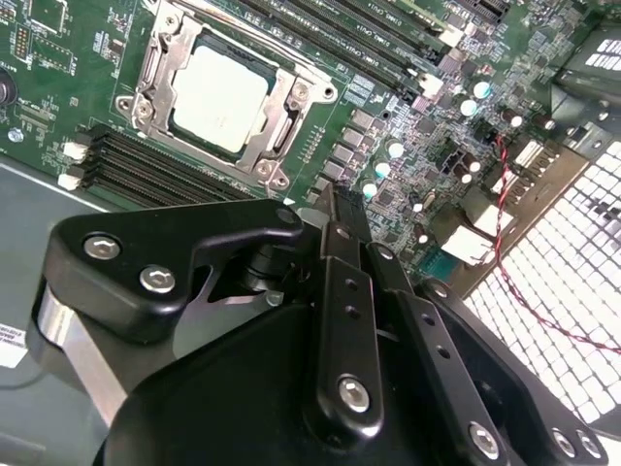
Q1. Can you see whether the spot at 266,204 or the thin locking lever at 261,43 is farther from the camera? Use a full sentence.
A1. Measured from the camera, the farther of the spot at 266,204 and the thin locking lever at 261,43 is the thin locking lever at 261,43.

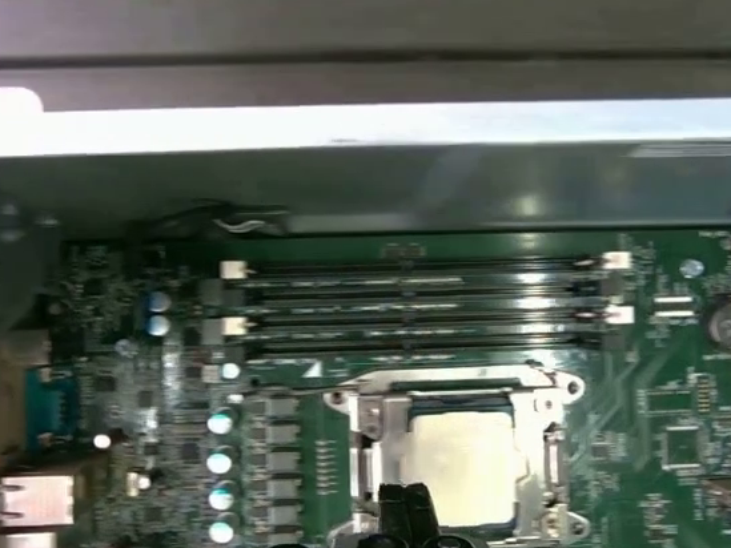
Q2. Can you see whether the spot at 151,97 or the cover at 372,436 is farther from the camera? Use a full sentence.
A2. Measured from the camera, the farther of the spot at 151,97 and the cover at 372,436 is the cover at 372,436.

